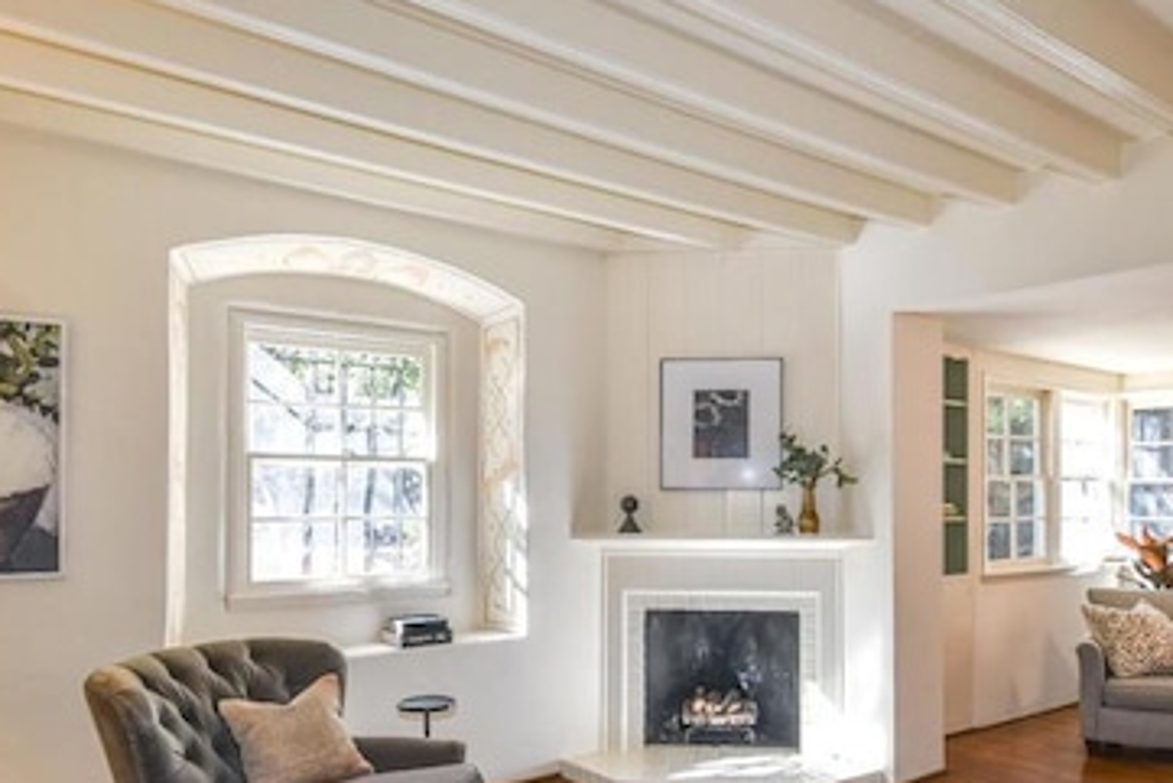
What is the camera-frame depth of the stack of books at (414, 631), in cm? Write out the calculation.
Edges: (383, 632), (452, 628)
Actual span across the line of sight ≈ 30.9 cm
Span in the image = √((452 - 383)² + (632 - 628)²) = 69 px
Focal length ≈ 940 px
Distance from the camera = focal length × actual span / span in the image = 940 × 30.9 / 69 = 421.0 cm
